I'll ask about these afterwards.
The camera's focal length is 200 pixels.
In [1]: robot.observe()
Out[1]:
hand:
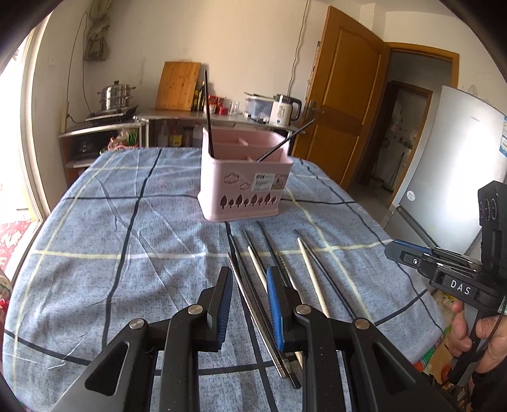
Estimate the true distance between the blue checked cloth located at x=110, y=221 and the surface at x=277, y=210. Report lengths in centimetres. 31.6 cm.
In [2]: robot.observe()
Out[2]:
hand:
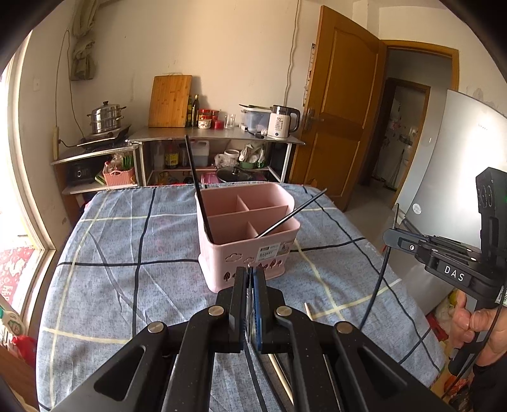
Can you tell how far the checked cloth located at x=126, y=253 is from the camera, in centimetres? 33.0 cm.
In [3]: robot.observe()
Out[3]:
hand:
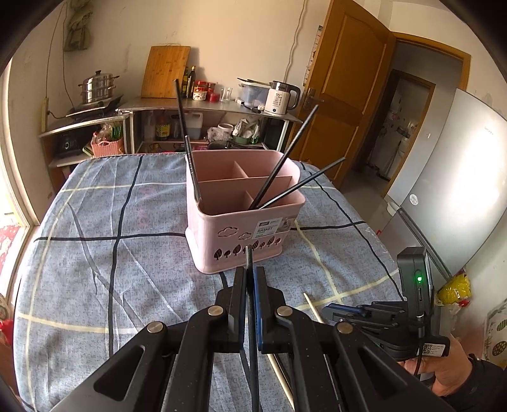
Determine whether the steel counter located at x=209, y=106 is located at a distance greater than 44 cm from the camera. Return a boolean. True
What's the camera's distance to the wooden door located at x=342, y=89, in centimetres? 114.2 cm.
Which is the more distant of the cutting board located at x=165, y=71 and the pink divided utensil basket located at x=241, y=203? The cutting board.
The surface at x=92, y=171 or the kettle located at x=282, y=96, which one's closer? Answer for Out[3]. The surface at x=92, y=171.
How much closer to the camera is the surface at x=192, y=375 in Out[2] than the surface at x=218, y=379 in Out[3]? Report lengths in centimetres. 11.8 cm.
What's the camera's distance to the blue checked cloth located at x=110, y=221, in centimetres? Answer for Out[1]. 27.0 cm.
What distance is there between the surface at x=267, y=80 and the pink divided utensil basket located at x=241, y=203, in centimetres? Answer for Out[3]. 156.0 cm.
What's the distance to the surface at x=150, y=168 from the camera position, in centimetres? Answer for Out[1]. 44.4 cm.
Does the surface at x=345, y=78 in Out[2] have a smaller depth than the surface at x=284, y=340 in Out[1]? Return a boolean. False
